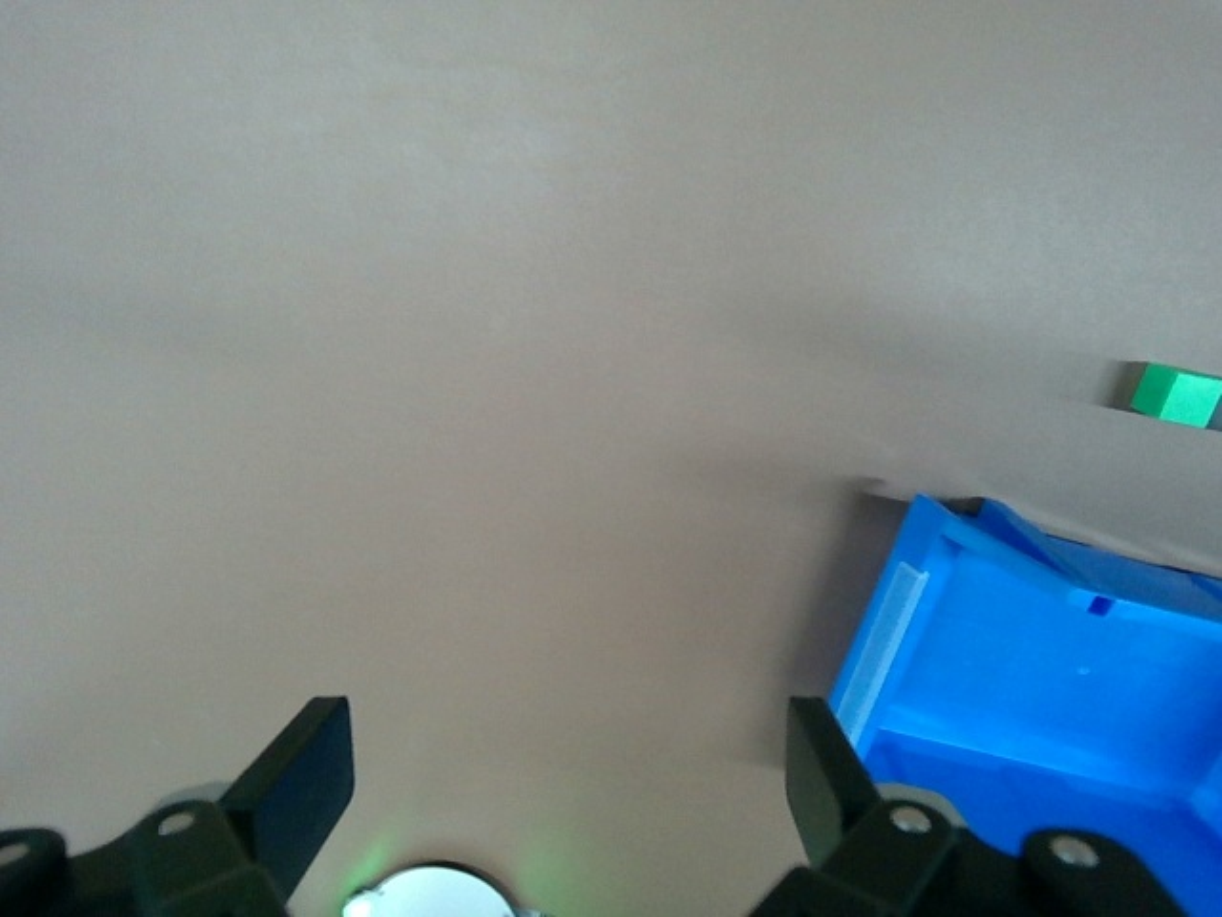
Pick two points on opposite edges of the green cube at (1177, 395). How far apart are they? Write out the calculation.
Actual size: about 3.5 cm
Edge pixels: (1171, 422), (1183, 372)
Size in the image = sqrt((1183 - 1171)^2 + (422 - 372)^2) = 51 px
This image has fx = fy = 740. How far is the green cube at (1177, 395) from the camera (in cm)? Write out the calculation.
Depth = focal length * actual size / size in the image = 740 * 3.5 / 51 = 50.8 cm
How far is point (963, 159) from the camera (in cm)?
49.8
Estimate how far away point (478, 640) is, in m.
0.63
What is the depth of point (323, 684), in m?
0.66
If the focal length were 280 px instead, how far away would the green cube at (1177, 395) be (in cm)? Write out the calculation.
Depth = focal length * actual size / size in the image = 280 * 3.5 / 51 = 19.2 cm
